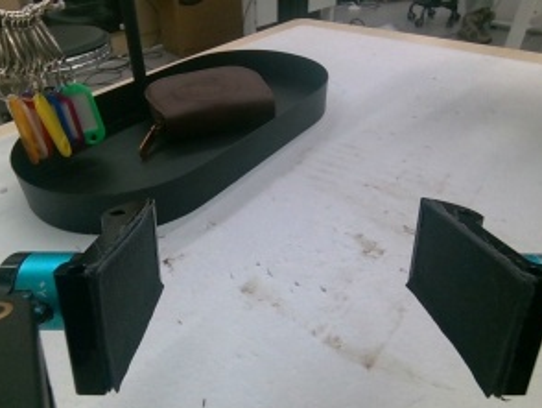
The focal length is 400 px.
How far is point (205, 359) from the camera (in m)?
0.181
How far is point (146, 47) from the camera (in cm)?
267.6
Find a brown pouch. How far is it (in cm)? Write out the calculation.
Location: (216, 100)
Endpoints: (154, 116), (268, 86)
Size in pixels = √((268 − 154)² + (116 − 86)²) = 118 px
True size ≈ 10.4 cm
Distance from the camera = focal length × true size / size in pixels = 400 × 10.4 / 118 = 35.3 cm
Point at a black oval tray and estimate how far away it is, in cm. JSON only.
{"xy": [80, 178], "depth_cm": 30.0}
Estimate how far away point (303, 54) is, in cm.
51.8
